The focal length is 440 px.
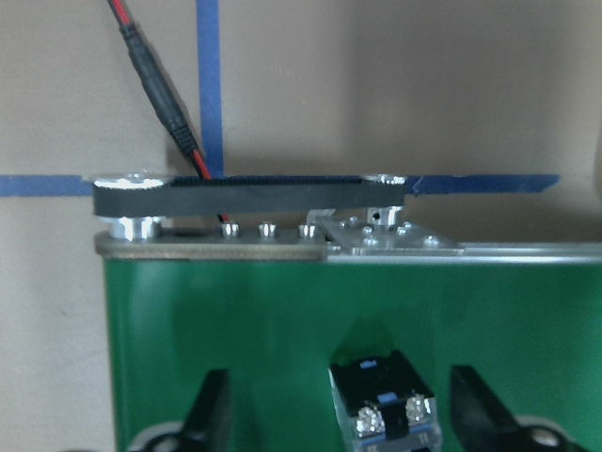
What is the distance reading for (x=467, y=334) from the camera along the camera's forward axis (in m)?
0.17

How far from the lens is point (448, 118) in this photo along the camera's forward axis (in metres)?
0.23

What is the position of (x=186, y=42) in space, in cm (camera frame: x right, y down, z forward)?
(-5.4, -8.6, 20.2)

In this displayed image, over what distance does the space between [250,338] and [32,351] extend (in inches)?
5.46

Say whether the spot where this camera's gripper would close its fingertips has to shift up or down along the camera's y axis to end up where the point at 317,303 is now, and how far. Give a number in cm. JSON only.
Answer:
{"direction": "up", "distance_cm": 2.9}

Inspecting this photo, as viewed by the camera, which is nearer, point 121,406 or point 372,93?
point 121,406

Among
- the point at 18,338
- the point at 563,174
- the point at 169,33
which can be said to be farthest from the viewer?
the point at 563,174

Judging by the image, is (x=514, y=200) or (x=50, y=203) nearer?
(x=50, y=203)

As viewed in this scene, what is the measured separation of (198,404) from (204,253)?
0.165 ft

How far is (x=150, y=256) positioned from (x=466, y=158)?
169 mm

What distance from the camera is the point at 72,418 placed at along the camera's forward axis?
236 mm

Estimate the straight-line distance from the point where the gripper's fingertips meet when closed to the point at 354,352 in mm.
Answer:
14

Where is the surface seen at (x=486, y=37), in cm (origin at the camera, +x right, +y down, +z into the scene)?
(9.3, -9.6, 22.0)

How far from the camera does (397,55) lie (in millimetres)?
216

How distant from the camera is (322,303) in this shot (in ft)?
0.53

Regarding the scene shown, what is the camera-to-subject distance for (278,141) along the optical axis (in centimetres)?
21.8

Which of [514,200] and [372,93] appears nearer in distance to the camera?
[372,93]

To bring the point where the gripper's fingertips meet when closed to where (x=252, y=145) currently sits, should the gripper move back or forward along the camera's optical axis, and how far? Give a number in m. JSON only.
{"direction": "forward", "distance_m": 0.056}

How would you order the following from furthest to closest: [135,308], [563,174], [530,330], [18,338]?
[563,174] > [18,338] > [530,330] > [135,308]

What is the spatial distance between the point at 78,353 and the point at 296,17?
202 millimetres

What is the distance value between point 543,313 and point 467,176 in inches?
3.40

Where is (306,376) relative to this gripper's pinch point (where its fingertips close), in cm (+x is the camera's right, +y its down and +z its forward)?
(-1.1, -0.1, 0.7)

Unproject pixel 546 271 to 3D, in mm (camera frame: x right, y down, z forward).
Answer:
(96, 17, 172)

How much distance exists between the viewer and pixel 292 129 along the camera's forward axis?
8.55 inches

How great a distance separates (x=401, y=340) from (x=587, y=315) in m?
0.08

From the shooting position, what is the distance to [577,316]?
0.18m

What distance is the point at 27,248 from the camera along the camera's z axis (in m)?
0.21
